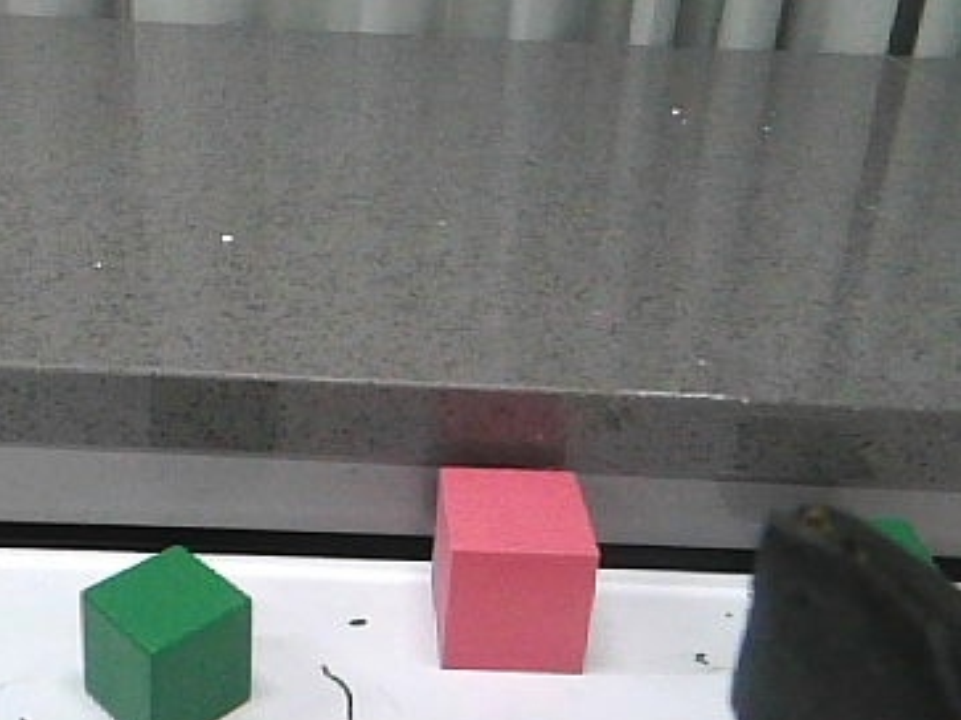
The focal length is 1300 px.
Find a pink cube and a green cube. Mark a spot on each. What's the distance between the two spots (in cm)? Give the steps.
Pink cube: pixel (517, 554), depth ≈ 51.1 cm
Green cube: pixel (168, 628), depth ≈ 47.9 cm
Gap in the image plane ≈ 13.5 cm
Depth gap = 51.1 - 47.9 = 3.2 cm
Total distance = √(gap in the image plane² + depth gap²) = √(13.5² + 3.2²) = 13.9 cm
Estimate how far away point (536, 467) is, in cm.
57.8
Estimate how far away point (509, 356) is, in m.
0.59
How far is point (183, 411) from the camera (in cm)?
57.0
